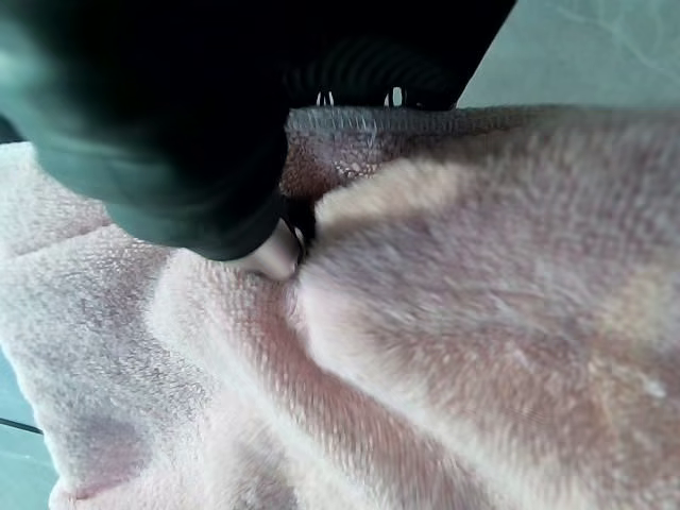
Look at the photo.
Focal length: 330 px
The distance between the lens and pixel (580, 468) is 101 mm.
The image puts pixel (436, 130) at a depth of 98 mm.
The distance from the camera to pixel (566, 245) comes out to 107 mm.
The image puts pixel (536, 114) at a depth of 113 mm.
The distance from the camera to pixel (219, 420) comes out to 100 mm.
The distance between the lens and pixel (155, 230) is 73 mm.
The estimated distance from pixel (566, 245) to pixel (436, 130) is 56 mm.
